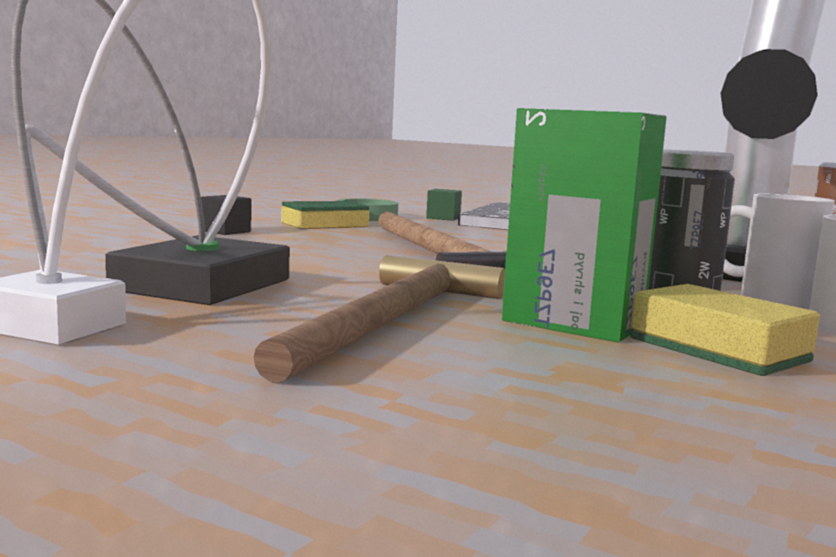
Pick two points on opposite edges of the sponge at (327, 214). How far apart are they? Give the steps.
True span ≈ 11.9 cm
Endpoints: (281, 214), (368, 214)
Span in the image = 368 - 281 = 87 px
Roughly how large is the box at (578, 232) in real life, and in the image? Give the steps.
True span ≈ 16.0 cm
Endpoints: (568, 333), (592, 110)
Span in the image = √((592 - 568)² + (333 - 110)²) = 224 px
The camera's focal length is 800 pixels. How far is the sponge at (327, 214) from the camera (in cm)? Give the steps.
Depth = focal length · true span / span in the image = 800 · 11.9 / 87 = 109.4 cm
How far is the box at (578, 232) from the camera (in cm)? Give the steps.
Depth = focal length · true span / span in the image = 800 · 16.0 / 224 = 57.1 cm
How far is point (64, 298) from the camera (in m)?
0.491
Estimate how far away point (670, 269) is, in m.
0.641
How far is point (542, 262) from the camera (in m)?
0.587
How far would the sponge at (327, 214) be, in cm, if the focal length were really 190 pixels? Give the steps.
Depth = focal length · true span / span in the image = 190 · 11.9 / 87 = 26.0 cm
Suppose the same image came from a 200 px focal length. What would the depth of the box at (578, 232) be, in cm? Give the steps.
Depth = focal length · true span / span in the image = 200 · 16.0 / 224 = 14.3 cm
